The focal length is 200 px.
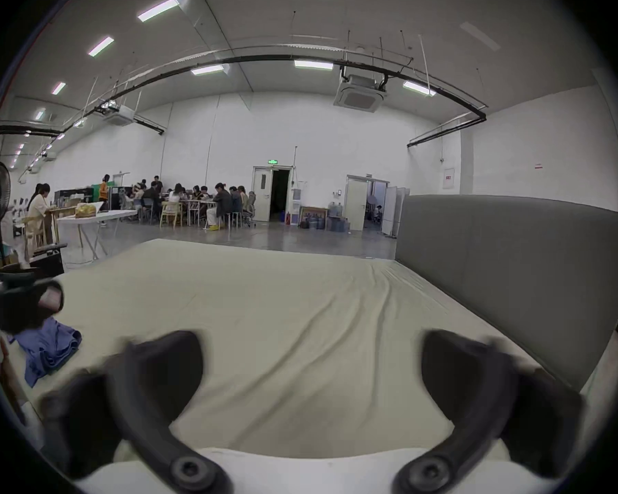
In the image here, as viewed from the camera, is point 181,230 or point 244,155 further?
point 244,155

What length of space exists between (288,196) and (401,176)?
15.245 feet

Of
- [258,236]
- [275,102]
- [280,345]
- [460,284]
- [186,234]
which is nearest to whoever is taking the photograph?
[280,345]

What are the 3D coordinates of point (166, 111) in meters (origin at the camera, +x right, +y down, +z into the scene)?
(-6.480, -6.042, 5.796)

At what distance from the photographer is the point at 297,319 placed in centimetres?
58.4

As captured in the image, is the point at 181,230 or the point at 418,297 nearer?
the point at 418,297

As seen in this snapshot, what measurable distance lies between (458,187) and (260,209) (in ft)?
25.649

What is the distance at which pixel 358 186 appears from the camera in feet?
23.471

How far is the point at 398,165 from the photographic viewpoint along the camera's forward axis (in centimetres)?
697.7

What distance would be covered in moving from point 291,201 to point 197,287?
660.5 centimetres

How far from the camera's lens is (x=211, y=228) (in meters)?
4.616

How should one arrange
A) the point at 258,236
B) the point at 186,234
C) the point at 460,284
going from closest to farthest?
the point at 460,284
the point at 186,234
the point at 258,236

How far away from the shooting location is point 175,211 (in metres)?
4.483

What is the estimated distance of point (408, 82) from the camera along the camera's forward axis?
4237mm

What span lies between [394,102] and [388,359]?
8726mm

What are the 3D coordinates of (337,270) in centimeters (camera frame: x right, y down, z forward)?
(16.0, 13.4, 108.1)

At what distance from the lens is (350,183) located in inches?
280.29

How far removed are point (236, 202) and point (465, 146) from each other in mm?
8695

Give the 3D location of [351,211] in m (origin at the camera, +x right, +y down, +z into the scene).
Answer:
(1.637, -1.369, 7.349)

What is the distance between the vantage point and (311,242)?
4.687 meters

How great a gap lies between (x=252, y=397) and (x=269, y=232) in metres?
5.258

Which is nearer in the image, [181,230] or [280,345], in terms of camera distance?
[280,345]

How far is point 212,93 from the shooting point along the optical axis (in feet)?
18.928
